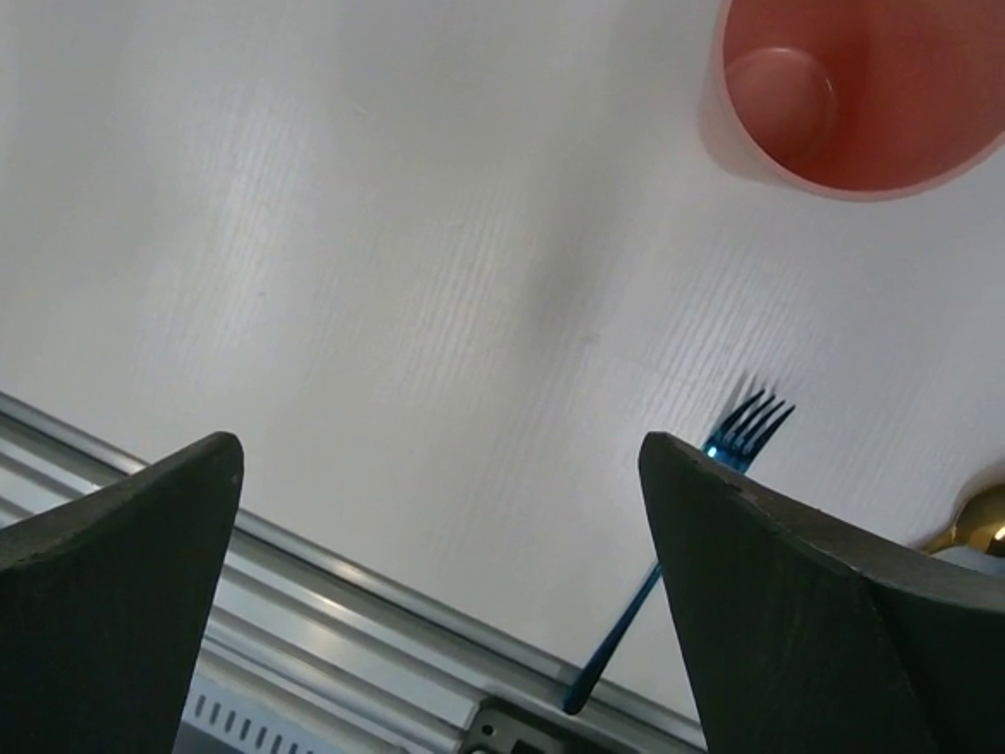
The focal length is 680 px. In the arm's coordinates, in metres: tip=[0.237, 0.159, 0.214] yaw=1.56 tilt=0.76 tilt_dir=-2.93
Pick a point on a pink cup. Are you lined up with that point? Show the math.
Pink cup: pixel (861, 36)
Going straight down, the gripper lands at: (523, 334)
Error right in the image ≈ 0.135 m
Error up in the image ≈ 0.126 m
Image right, in the arm's axes = (cos(yaw), sin(yaw)) = (cos(1.56), sin(1.56)) = (0.011, 1.000)
Image up, in the arm's axes = (-sin(yaw), cos(yaw)) = (-1.000, 0.011)
Move = error right × image right + error up × image up = 0.135 × (0.011, 1.000) + 0.126 × (-1.000, 0.011) = (-0.125, 0.136) m
Goal = tip + move = (0.237, 0.159) + (-0.125, 0.136) = (0.112, 0.295) m
Length of the move = √((-0.125)² + 0.136²) = 0.185 m
Lined up (within 0.02 m)? 0.185 ≥ 0.02, so no
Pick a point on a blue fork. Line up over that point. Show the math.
Blue fork: pixel (739, 437)
Going straight down, the gripper lands at: (523, 334)
Error right in the image ≈ 0.108 m
Error up in the image ≈ -0.048 m
Image right, in the arm's axes = (cos(yaw), sin(yaw)) = (cos(1.56), sin(1.56)) = (0.011, 1.000)
Image up, in the arm's axes = (-sin(yaw), cos(yaw)) = (-1.000, 0.011)
Move = error right × image right + error up × image up = 0.108 × (0.011, 1.000) + (-0.048) × (-1.000, 0.011) = (0.049, 0.107) m
Goal = tip + move = (0.237, 0.159) + (0.049, 0.107) = (0.286, 0.266) m
Length of the move = √(0.049² + 0.107²) = 0.118 m
Already lined up (within 0.02 m)? 0.118 ≥ 0.02, so no
